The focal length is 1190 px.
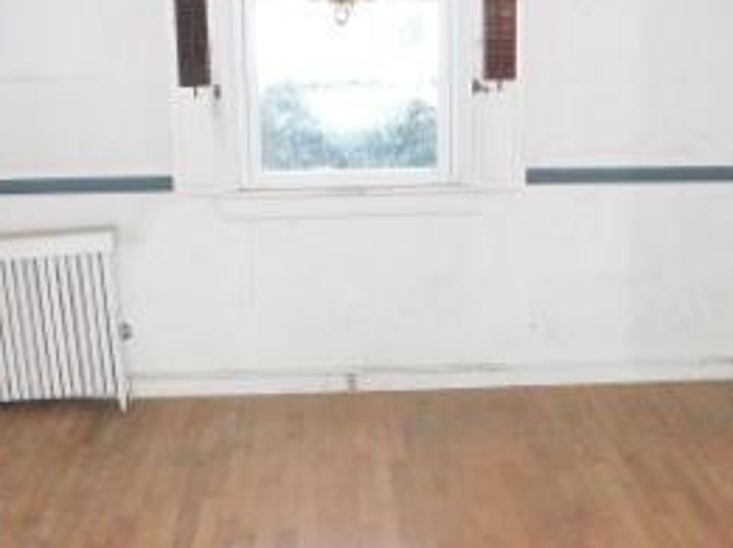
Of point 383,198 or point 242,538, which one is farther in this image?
point 383,198

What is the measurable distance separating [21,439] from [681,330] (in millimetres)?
2744

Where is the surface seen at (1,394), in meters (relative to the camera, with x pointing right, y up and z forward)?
(-1.47, -0.49, 4.79)

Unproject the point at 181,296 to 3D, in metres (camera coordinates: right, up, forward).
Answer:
(-0.77, -0.09, 4.93)

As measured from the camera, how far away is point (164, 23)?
4.64 meters

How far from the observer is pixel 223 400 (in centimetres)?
497

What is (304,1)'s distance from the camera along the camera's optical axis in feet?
15.5

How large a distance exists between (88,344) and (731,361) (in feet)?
8.86

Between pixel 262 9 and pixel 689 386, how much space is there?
236 centimetres

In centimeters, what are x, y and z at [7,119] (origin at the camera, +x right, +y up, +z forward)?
(-143, 62, 476)

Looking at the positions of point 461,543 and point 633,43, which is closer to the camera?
point 461,543

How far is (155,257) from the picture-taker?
4.89 m

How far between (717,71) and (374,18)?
4.60 ft

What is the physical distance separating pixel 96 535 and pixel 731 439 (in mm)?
2346

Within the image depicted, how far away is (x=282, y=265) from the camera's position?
4.91m

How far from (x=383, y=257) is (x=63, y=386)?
1403 mm

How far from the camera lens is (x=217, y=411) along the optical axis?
485cm

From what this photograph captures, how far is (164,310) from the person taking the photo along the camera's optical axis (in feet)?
16.2

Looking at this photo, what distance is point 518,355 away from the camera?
16.6 feet

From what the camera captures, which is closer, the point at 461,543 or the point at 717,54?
the point at 461,543

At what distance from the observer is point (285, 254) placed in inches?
193
